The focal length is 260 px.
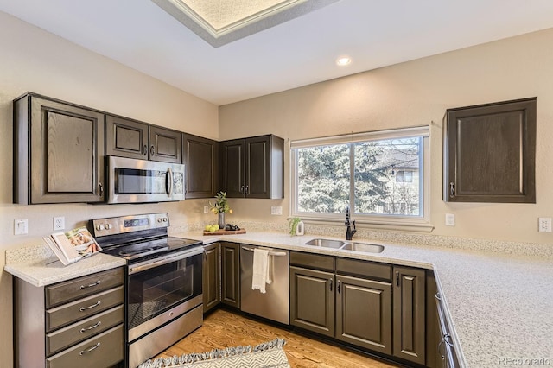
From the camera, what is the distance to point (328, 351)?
2.31 metres

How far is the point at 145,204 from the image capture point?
2.80m

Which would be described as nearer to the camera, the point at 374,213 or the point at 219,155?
the point at 374,213

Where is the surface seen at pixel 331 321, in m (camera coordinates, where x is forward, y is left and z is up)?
(2.35, -0.50, -1.27)

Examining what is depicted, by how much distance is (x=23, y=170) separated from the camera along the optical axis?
178 cm

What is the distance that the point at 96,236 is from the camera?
2.28 meters

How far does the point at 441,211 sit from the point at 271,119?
7.30 feet

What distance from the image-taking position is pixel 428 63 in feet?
8.21

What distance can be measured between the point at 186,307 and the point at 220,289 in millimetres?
545

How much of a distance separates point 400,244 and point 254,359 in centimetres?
173

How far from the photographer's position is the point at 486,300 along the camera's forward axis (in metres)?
1.25

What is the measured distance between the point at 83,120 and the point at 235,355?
7.65ft

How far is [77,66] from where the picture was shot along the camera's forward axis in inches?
89.8

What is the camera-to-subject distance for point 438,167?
8.09 ft

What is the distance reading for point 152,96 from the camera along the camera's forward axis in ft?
9.64

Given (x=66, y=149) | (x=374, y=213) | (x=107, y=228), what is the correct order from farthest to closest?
1. (x=374, y=213)
2. (x=107, y=228)
3. (x=66, y=149)

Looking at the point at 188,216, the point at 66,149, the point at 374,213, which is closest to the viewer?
the point at 66,149

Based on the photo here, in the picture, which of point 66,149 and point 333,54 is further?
point 333,54

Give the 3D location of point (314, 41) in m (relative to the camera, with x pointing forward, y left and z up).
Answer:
(2.23, -0.33, 1.24)

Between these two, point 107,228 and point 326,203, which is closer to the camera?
point 107,228

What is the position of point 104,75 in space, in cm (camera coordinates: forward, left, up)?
(248, 167, 105)

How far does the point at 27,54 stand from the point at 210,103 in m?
2.02

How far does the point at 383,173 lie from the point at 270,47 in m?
1.73
